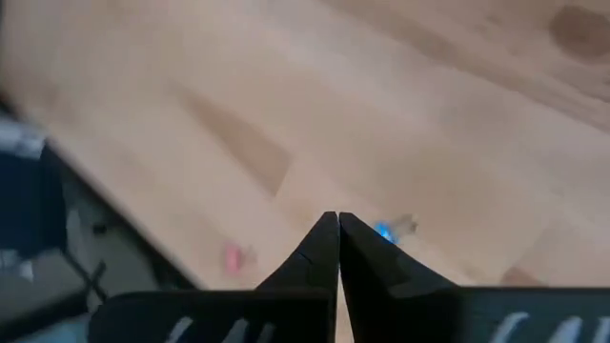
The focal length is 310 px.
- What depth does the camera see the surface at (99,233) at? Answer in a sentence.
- It's about 29.0 cm away.
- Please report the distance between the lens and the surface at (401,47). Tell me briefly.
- Estimated at 15.8 cm.
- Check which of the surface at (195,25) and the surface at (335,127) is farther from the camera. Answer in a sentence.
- The surface at (195,25) is further.
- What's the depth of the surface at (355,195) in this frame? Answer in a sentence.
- It's about 17.8 cm away.
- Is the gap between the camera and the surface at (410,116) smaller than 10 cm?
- no
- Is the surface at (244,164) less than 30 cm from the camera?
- yes
